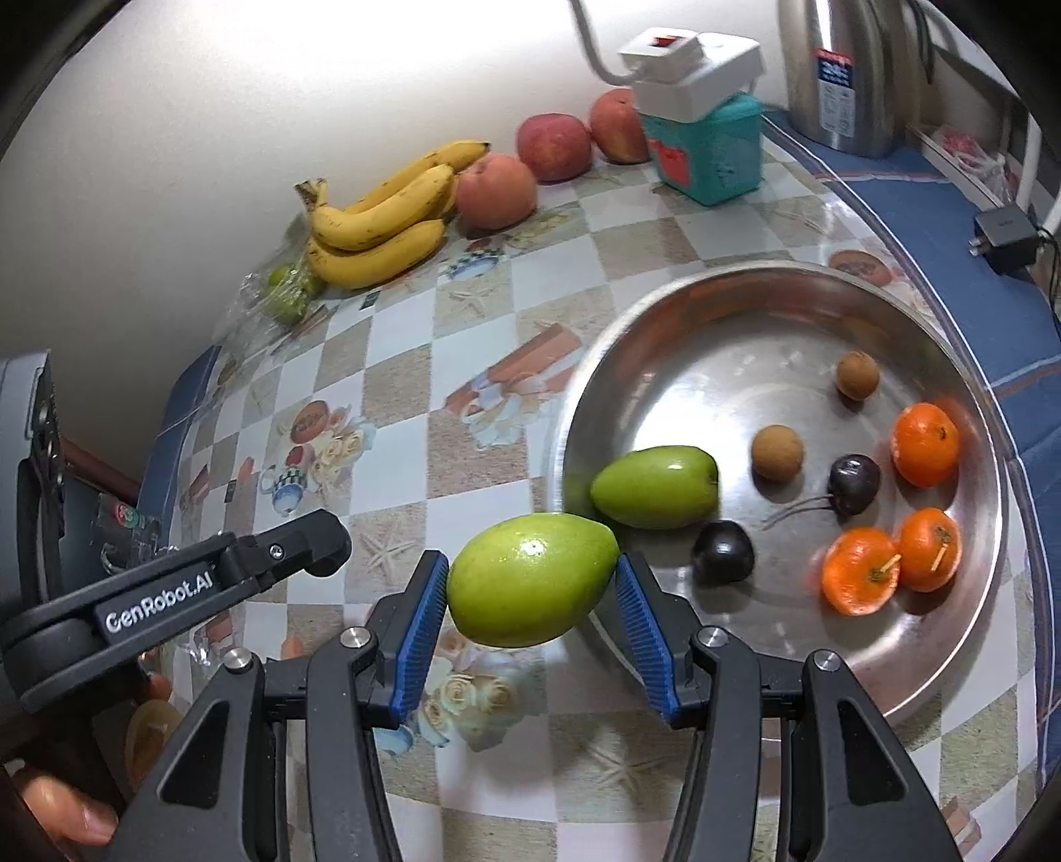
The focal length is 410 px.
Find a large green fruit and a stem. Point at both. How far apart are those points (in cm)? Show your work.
Large green fruit: pixel (530, 579), depth: about 10.5 cm
Stem: pixel (804, 504), depth: about 15.9 cm
Offset in the image plane: about 13.0 cm
Depth offset = 15.9 - 10.5 = 5.4 cm
Total distance = sqrt(offset in the image plane^2 + depth offset^2) = sqrt(13.0^2 + 5.4^2) = 14.1 cm
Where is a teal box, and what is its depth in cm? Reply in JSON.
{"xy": [706, 150], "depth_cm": 20.3}
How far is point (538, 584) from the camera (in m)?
0.105
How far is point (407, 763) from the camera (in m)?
0.176
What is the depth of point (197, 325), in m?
0.519
